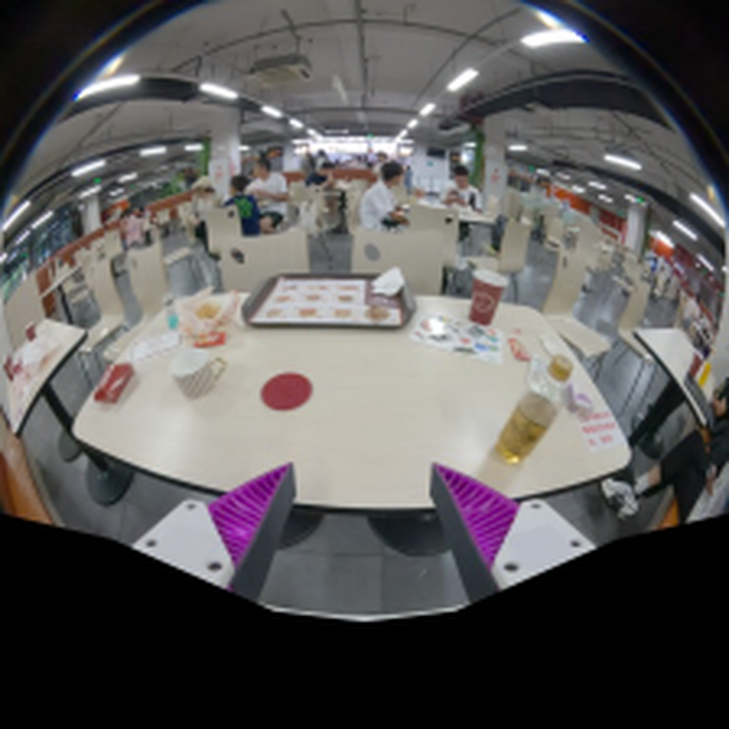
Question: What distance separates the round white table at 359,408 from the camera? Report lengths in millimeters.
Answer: 451

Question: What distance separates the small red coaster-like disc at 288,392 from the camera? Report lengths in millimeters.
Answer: 471

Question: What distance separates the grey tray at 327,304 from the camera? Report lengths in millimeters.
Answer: 706

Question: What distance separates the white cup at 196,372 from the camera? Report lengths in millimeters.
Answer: 415

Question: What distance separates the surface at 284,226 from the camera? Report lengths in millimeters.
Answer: 3183

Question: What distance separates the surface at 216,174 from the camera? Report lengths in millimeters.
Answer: 4891

